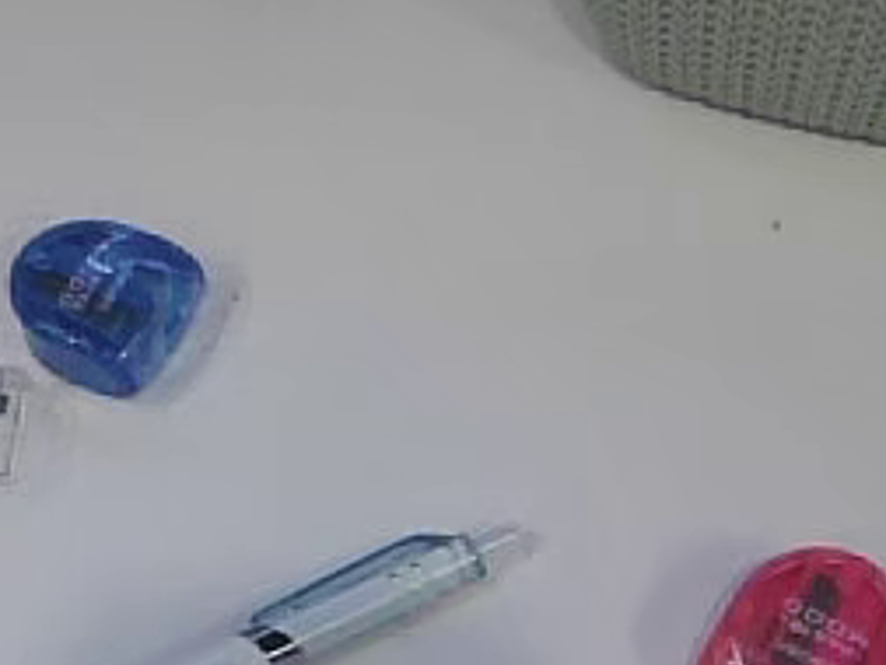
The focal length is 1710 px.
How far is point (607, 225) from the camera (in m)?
0.407
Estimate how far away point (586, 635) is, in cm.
35.7
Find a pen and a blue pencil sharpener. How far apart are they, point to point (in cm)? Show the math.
Pen: pixel (383, 589), depth: about 35.5 cm
Blue pencil sharpener: pixel (103, 292), depth: about 38.5 cm
Gap in the image plane: about 9.1 cm
Depth gap = 38.5 - 35.5 = 3.0 cm
Straight-line distance = sqrt(gap in the image plane^2 + depth gap^2) = sqrt(9.1^2 + 3.0^2) = 9.6 cm
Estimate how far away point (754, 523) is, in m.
0.368
